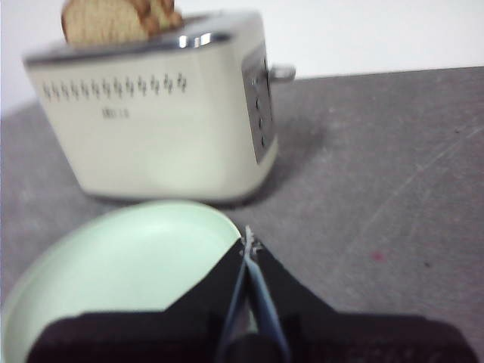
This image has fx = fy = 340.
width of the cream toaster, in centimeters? 16.1 cm
